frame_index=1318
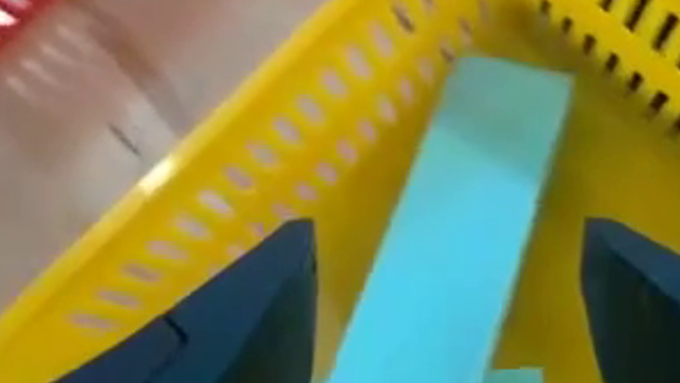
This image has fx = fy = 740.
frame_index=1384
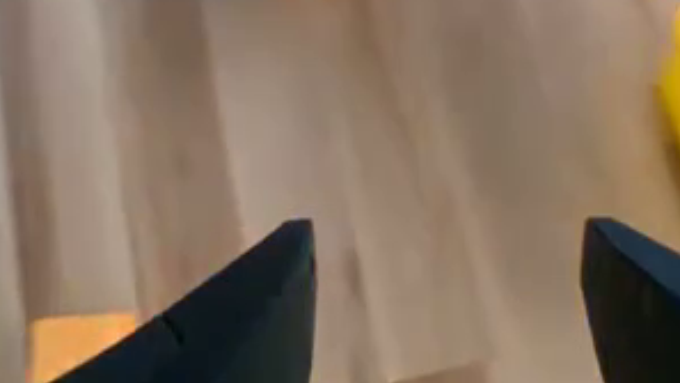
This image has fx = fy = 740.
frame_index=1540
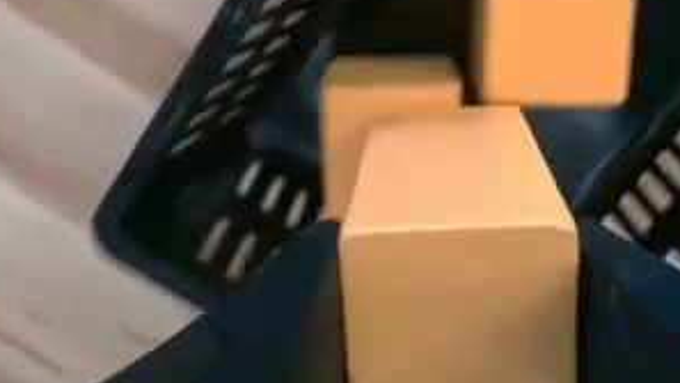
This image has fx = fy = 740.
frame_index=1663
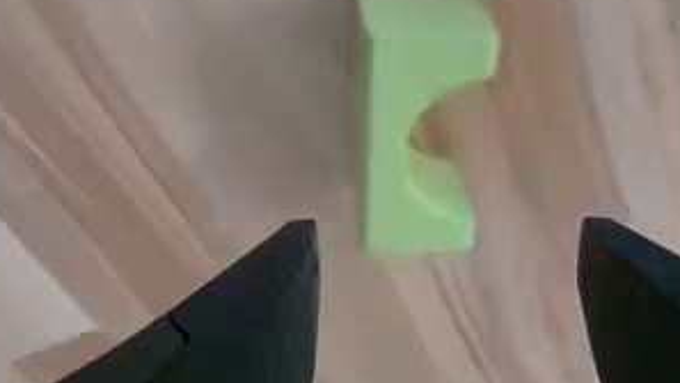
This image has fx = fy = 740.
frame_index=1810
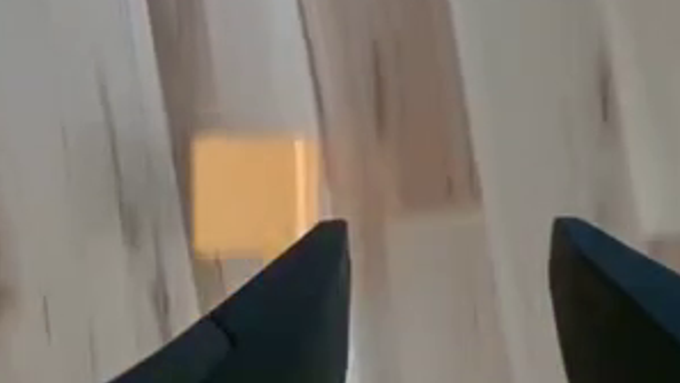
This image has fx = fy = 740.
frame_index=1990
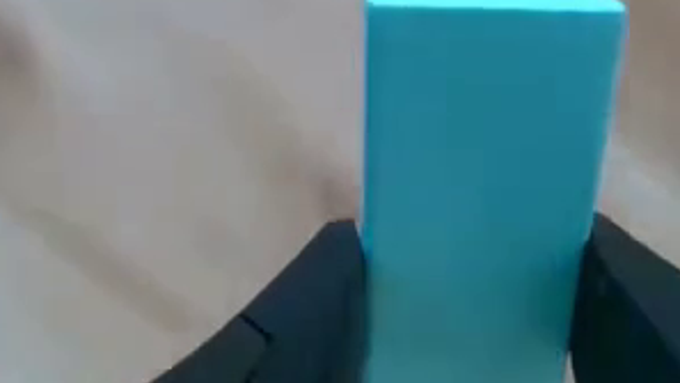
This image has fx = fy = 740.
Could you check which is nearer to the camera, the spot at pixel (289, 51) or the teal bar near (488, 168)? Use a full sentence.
In the comparison between the spot at pixel (289, 51) and the teal bar near (488, 168), the closer to the camera is the teal bar near (488, 168).
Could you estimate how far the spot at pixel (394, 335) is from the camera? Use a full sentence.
Looking through the camera, the spot at pixel (394, 335) is about 9.8 cm away.
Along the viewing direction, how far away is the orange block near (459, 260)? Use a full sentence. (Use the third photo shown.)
The camera depth at the orange block near (459, 260) is 9.2 cm.
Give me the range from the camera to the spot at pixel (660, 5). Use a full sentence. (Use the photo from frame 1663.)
The camera sees the spot at pixel (660, 5) at a depth of 18.7 cm.
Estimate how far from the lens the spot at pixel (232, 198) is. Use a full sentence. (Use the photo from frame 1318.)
The camera depth at the spot at pixel (232, 198) is 16.3 cm.
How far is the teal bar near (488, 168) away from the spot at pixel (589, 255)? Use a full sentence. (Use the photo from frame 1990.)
The teal bar near (488, 168) and the spot at pixel (589, 255) sit about 1.7 cm from each other.
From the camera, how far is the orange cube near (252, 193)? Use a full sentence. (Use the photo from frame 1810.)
Along the camera's viewing axis, the orange cube near (252, 193) is 19.0 cm out.
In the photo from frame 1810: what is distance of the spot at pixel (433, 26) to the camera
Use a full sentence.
The distance between the lens and the spot at pixel (433, 26) is 21.1 cm.
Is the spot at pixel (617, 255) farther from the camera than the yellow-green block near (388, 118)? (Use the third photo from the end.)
no
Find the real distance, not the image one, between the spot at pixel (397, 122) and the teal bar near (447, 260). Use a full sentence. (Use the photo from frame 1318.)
The distance of the spot at pixel (397, 122) from the teal bar near (447, 260) is about 4.3 cm.
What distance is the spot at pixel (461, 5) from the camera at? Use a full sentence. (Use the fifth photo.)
The photo places the spot at pixel (461, 5) at a depth of 21.0 cm.
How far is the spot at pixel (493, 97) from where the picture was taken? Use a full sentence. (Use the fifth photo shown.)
The spot at pixel (493, 97) lies at roughly 21.2 cm from the camera.
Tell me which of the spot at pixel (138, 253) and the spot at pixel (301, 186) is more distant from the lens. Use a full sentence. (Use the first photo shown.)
Of the two, the spot at pixel (138, 253) and the spot at pixel (301, 186), the farther is the spot at pixel (301, 186).
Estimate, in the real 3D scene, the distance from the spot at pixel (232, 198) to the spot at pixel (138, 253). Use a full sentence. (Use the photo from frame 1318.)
The spot at pixel (232, 198) and the spot at pixel (138, 253) sit about 2.3 cm from each other.
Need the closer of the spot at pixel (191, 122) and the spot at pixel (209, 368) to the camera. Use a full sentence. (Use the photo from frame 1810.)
Weighing the spot at pixel (191, 122) against the spot at pixel (209, 368) for camera distance, the nearer is the spot at pixel (209, 368).
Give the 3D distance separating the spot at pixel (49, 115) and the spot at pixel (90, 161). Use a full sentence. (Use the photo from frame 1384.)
A straight line from the spot at pixel (49, 115) to the spot at pixel (90, 161) would be 2.6 cm long.
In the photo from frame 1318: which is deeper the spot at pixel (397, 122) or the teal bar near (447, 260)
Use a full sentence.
Between the spot at pixel (397, 122) and the teal bar near (447, 260), the one lying at greater depth is the spot at pixel (397, 122).
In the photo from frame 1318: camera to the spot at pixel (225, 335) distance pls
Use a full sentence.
The spot at pixel (225, 335) appears at a camera distance of 7.2 cm.
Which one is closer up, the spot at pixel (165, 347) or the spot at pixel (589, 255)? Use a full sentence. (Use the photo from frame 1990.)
From the camera's viewpoint, the closer of the spot at pixel (165, 347) and the spot at pixel (589, 255) is the spot at pixel (589, 255).
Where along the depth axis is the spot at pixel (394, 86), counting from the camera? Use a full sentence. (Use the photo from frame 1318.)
The spot at pixel (394, 86) sits 17.8 cm from the camera.
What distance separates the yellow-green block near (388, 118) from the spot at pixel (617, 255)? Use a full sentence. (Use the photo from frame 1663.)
Going straight from the yellow-green block near (388, 118) to the spot at pixel (617, 255) covers 8.1 cm.
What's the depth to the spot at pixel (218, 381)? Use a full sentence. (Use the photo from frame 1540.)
The distance from the camera to the spot at pixel (218, 381) is 6.4 cm.
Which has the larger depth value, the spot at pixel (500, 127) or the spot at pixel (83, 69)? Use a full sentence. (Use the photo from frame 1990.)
Comparing how far the spot at pixel (500, 127) and the spot at pixel (83, 69) are from the camera, the farther is the spot at pixel (83, 69).
